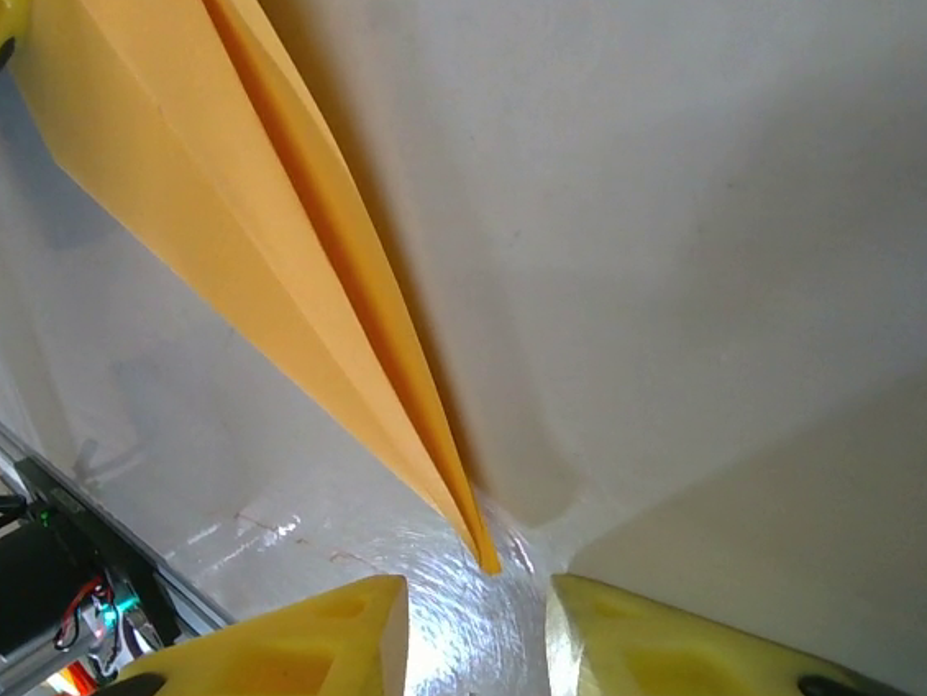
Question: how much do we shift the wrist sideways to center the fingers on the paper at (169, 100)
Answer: Left: 0.049 m.

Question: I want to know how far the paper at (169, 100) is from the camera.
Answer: Around 0.100 m.

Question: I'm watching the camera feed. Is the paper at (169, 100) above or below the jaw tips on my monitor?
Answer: Above.

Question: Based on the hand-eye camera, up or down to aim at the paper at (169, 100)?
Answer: Up.

